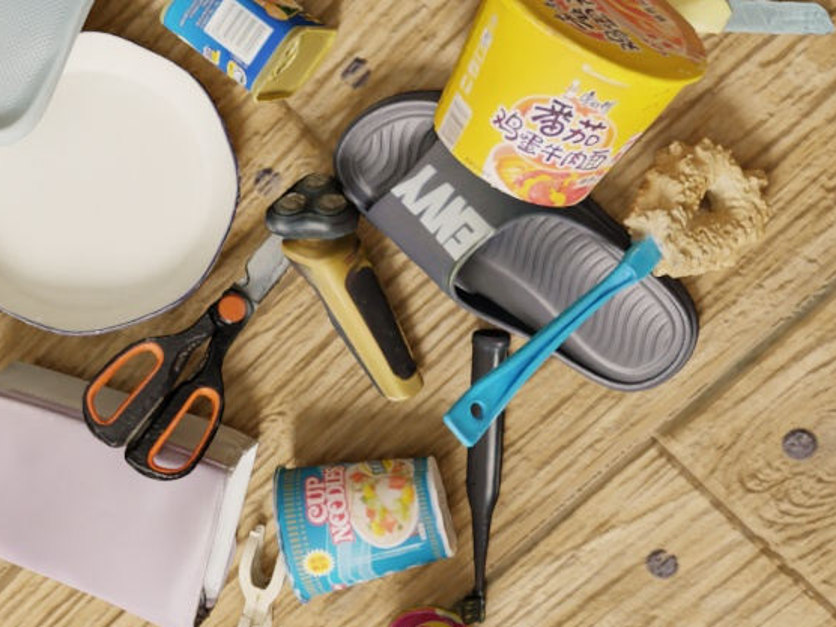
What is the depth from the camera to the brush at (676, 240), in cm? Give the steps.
Opposite edges: (719, 145), (470, 446)
True size across the line of sight ≈ 23.7 cm
Apparent size = sqrt((719 - 470)^2 + (446 - 145)^2) = 391 px
Focal length ≈ 1380 px
Distance from the camera = focal length * true size / apparent size = 1380 * 23.7 / 391 = 83.6 cm
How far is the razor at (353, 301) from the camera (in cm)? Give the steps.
Opposite edges: (287, 188), (422, 385)
True size across the line of sight ≈ 16.0 cm
Apparent size = sqrt((422 - 287)^2 + (385 - 188)^2) = 239 px
Distance from the camera = focal length * true size / apparent size = 1380 * 16.0 / 239 = 92.4 cm
